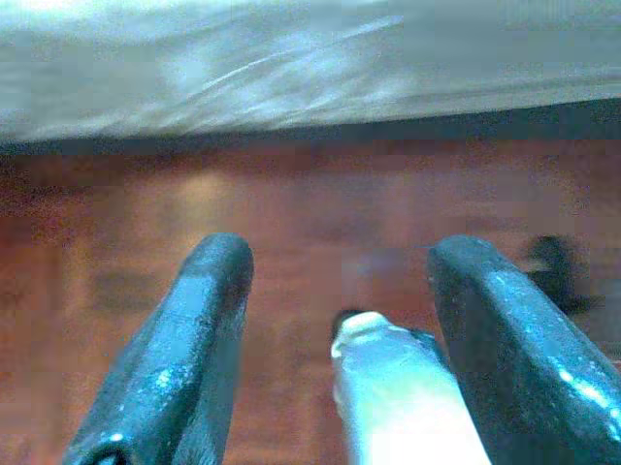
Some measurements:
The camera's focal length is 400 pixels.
Could you estimate how far the spot at pixel (364, 36) is from the camera? -> about 29.4 centimetres
Distance between the spot at pixel (56, 72) and the spot at pixel (580, 347) please -> about 40.3 centimetres
Is the spot at pixel (171, 321) more distant from the camera than 4.5 centimetres? Answer yes or no. -> yes
What is the Euclidean distance between the spot at pixel (364, 36) and the spot at pixel (41, 24)? -> about 25.6 centimetres
How far away does the spot at pixel (142, 52) sit from the point where this was shot? -> about 31.2 centimetres
